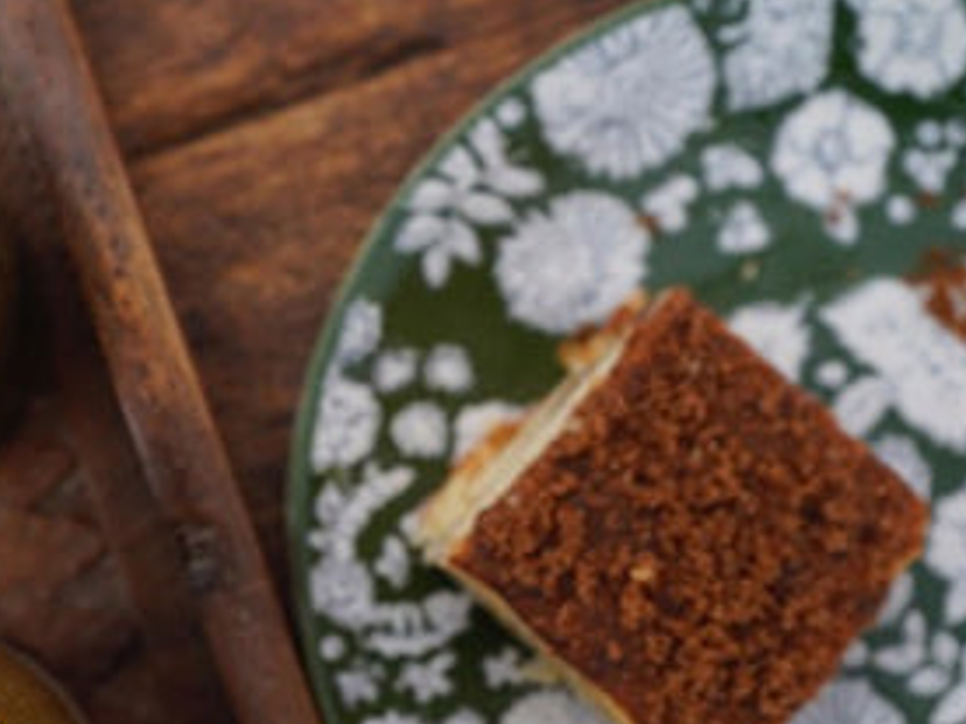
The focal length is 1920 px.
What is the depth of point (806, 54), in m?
0.363
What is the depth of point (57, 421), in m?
0.363
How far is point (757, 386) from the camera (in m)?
0.343
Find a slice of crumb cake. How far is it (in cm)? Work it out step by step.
Location: (680, 536)
Endpoints: (502, 428), (852, 638)
Size in pixels = √((852 - 502)² + (638 - 428)²) = 408 px
True size ≈ 7.2 cm
Depth = focal length · true size / size in pixels = 1920 · 7.2 / 408 = 33.9 cm
